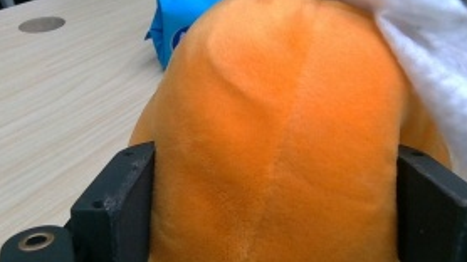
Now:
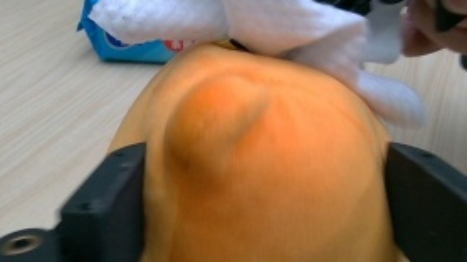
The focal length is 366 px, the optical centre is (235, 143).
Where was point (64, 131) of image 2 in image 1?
[127, 133]
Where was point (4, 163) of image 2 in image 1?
[70, 158]
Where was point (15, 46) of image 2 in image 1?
[84, 50]
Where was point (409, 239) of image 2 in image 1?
on the gripper
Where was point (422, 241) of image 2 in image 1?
on the gripper
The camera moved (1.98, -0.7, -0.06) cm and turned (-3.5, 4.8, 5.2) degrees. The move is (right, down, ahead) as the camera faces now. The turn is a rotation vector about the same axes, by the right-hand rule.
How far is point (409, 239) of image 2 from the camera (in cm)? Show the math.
Same point in image 1: it moves with the camera, so can't triangulate
Estimated depth ≈ 8.2 cm
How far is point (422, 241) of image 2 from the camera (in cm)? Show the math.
Same point in image 1: it moves with the camera, so can't triangulate
Estimated depth ≈ 7.7 cm
